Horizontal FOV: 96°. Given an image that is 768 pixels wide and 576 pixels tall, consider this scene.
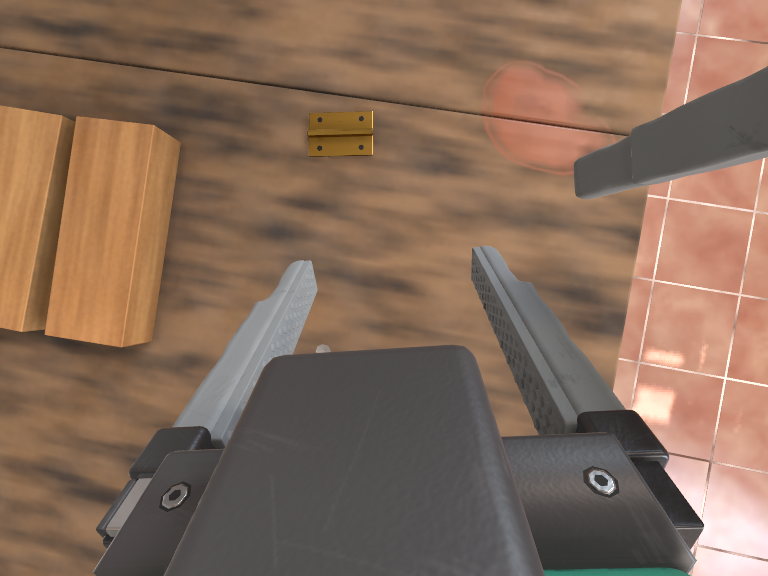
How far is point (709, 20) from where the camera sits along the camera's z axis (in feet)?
3.570

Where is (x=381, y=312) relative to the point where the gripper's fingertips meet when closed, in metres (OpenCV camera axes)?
(-0.006, 0.028, 0.095)

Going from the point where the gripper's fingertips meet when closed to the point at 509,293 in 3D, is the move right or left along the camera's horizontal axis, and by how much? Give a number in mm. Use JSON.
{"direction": "right", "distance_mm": 40}

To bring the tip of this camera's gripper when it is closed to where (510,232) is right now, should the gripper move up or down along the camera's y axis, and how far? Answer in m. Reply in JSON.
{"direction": "up", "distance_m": 0.032}

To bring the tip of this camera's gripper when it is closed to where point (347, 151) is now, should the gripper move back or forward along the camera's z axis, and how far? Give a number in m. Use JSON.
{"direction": "forward", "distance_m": 0.096}

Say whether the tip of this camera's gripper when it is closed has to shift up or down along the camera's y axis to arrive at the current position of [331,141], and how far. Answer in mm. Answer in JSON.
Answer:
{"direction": "up", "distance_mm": 103}

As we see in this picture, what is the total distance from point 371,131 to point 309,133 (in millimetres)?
47

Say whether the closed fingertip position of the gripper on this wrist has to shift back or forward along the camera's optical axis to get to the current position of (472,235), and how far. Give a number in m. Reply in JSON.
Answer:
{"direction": "forward", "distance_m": 0.091}

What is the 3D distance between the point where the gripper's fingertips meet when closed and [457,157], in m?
0.138

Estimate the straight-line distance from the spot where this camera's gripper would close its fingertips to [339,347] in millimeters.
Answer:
117

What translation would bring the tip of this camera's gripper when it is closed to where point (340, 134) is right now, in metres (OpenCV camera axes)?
(-0.037, -0.107, 0.093)

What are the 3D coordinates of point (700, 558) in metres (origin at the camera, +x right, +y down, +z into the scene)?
(0.978, 0.836, 1.069)

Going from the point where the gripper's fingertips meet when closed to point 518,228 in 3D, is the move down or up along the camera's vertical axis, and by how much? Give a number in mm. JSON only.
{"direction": "up", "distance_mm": 35}

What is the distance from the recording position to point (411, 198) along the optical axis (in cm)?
26.3

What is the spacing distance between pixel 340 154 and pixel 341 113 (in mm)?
32

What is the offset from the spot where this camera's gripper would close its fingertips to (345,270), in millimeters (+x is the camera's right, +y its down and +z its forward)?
(-33, -4, 97)

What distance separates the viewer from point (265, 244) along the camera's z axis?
10.62 inches

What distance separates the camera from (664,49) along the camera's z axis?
0.826 feet

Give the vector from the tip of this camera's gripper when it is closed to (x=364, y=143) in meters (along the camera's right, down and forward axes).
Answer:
(-0.019, -0.101, 0.095)
